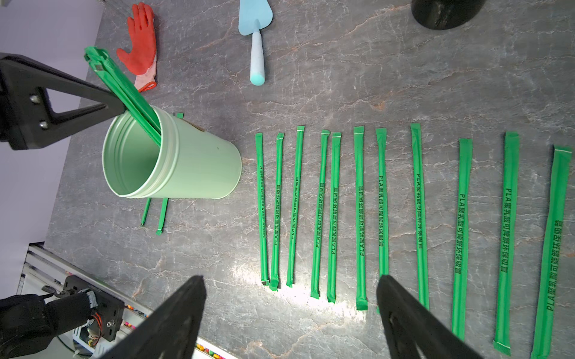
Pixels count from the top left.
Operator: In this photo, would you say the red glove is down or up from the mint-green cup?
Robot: up
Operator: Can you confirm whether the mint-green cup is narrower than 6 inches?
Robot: Yes
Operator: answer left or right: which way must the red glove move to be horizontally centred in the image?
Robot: right
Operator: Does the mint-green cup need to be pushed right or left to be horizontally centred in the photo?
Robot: right
